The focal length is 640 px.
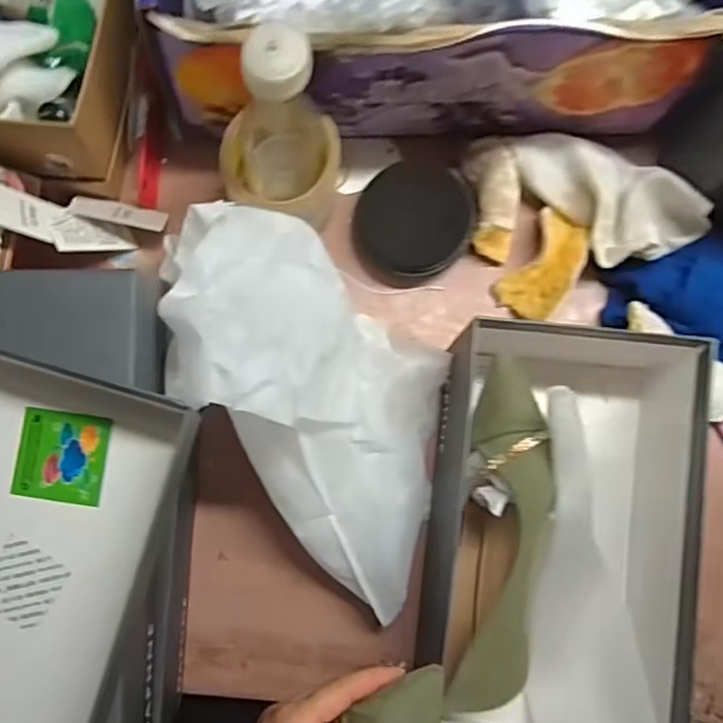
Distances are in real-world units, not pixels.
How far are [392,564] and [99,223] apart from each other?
1.211 ft

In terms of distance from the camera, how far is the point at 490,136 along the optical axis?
0.573 meters

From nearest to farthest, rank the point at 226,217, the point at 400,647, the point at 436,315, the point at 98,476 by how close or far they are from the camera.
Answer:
the point at 98,476, the point at 226,217, the point at 400,647, the point at 436,315

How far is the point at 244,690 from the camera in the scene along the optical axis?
0.463m

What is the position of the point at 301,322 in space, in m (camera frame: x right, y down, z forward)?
(-0.041, -0.022, 0.395)

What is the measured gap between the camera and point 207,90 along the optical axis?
0.498m

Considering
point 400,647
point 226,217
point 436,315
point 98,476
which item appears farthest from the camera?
point 436,315

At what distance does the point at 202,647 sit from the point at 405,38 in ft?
1.523

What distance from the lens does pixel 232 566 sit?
49.9cm

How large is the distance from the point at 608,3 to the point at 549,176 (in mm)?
118

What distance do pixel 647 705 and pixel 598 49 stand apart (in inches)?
17.58

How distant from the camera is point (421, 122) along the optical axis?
0.559 m

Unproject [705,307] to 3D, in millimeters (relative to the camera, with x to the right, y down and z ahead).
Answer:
(246, -34, 542)

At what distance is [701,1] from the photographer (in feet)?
1.658

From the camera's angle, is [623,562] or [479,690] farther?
[623,562]

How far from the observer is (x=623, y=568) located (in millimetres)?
519

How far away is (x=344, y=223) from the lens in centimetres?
57.7

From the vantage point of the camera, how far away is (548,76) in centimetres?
51.1

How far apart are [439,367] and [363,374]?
8.4 centimetres

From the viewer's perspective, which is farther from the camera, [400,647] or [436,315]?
[436,315]

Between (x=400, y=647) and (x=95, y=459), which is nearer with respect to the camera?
(x=95, y=459)

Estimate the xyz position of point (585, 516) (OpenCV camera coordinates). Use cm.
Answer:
(14.6, 10.9, 46.0)

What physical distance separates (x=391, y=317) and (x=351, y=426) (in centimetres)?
13.8
